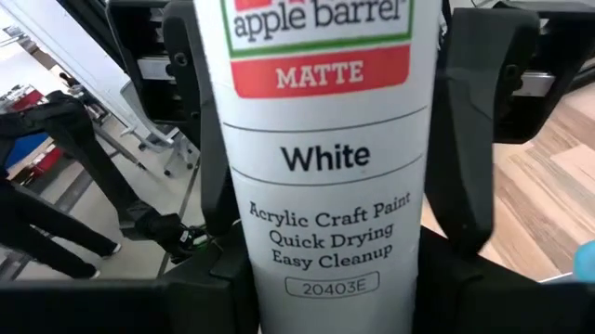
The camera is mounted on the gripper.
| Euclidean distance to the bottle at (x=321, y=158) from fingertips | 6.1 centimetres |
